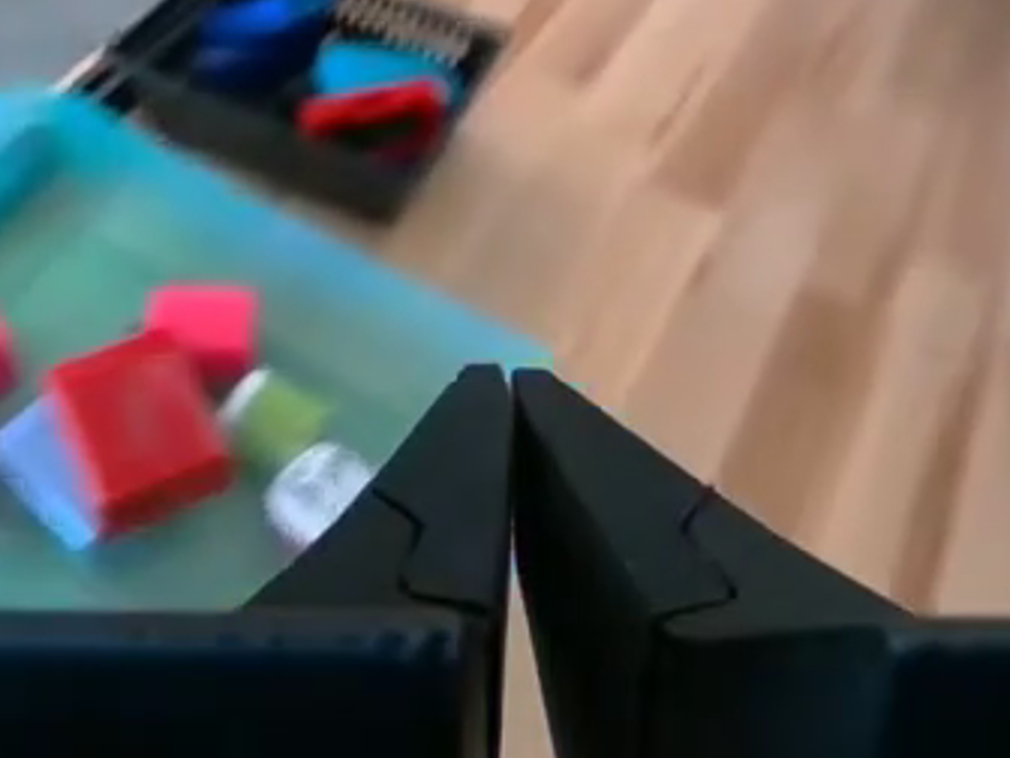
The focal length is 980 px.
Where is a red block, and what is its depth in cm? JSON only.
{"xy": [124, 389], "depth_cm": 33.7}
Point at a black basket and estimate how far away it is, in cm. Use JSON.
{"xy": [238, 130], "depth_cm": 42.8}
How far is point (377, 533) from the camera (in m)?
0.068
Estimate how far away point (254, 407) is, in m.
0.360
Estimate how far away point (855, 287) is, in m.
0.457
